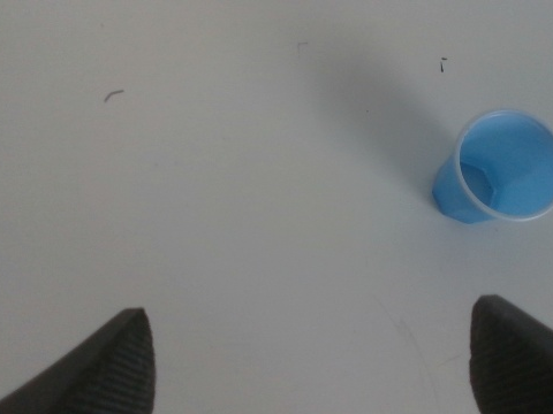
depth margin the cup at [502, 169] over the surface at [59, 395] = 28cm.
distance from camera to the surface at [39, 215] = 37cm.
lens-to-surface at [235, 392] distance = 35cm.
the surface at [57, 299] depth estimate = 36cm.
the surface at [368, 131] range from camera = 40cm.
